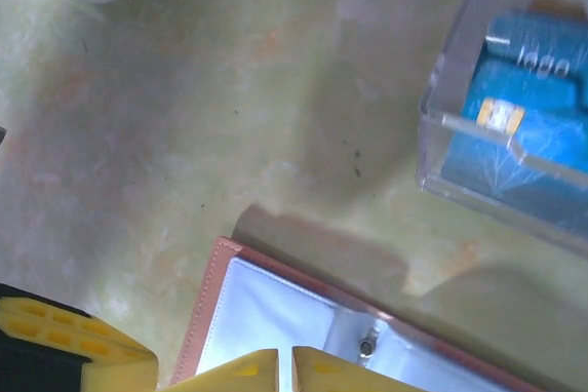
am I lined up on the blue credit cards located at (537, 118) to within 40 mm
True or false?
False
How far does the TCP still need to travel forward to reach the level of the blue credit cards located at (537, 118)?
36 mm
